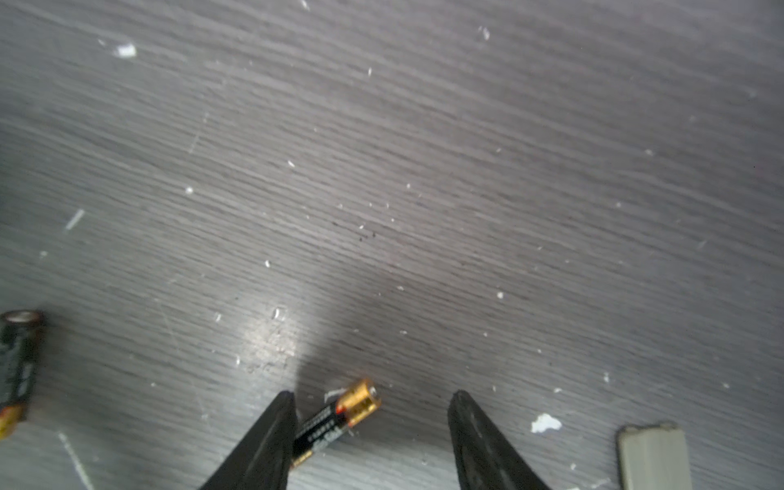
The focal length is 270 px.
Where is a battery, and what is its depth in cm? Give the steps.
Location: (335, 419)
Endpoints: (321, 409), (340, 435)
Size in the image = sqrt((340 - 321)^2 + (435 - 409)^2) = 32 px
Actual size: about 1.1 cm
Distance = focal length * actual size / size in the image = 270 * 1.1 / 32 = 9.3 cm
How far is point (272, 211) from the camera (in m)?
0.097
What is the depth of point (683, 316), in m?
0.100
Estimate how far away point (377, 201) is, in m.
0.096
